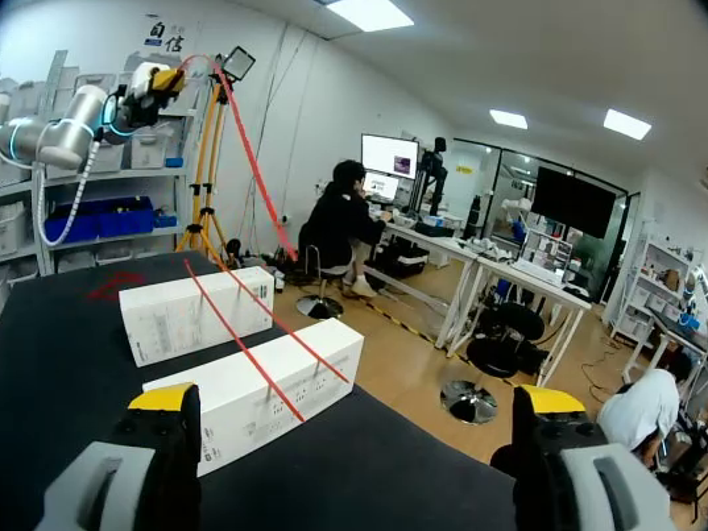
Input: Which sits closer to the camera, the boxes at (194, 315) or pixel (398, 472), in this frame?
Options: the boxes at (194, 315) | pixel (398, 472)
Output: pixel (398, 472)
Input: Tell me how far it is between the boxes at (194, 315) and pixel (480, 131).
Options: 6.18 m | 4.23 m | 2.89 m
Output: 6.18 m
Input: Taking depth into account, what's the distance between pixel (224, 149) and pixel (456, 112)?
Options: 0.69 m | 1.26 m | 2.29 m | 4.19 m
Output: 4.19 m
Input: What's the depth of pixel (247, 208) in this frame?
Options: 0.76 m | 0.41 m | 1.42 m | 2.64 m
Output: 2.64 m
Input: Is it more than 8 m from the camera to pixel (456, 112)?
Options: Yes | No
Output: No
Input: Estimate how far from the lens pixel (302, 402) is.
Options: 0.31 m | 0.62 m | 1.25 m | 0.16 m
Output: 0.31 m
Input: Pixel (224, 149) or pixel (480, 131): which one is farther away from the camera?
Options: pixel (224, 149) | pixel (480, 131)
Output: pixel (480, 131)
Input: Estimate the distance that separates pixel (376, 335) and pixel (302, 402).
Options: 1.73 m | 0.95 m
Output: 1.73 m
